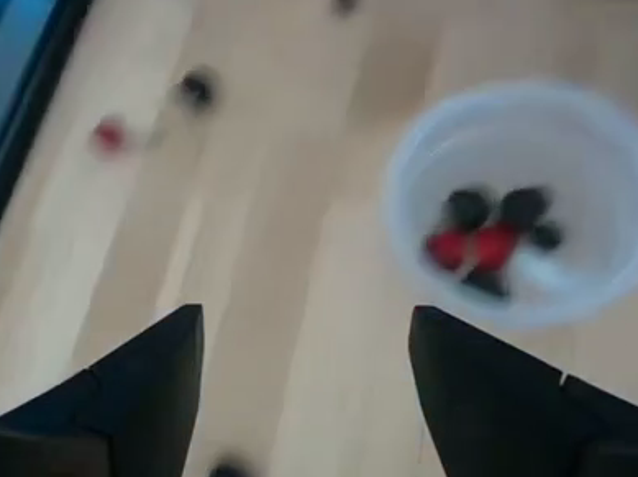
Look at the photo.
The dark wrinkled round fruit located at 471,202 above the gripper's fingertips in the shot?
Yes.
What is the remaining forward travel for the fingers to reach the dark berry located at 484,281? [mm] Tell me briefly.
161 millimetres or so.
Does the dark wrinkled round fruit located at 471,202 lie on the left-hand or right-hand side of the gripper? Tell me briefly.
Right, no doubt.
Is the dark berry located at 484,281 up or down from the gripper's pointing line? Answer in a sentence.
The gripper should go down.
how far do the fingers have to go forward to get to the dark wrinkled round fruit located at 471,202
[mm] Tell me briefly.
176 millimetres from the fingertips.
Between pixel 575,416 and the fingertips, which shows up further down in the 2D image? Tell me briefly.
In the 2D image, pixel 575,416 appears further down.
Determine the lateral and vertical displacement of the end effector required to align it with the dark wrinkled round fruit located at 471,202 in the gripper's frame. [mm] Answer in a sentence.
It's 100 millimetres right and 22 millimetres down.
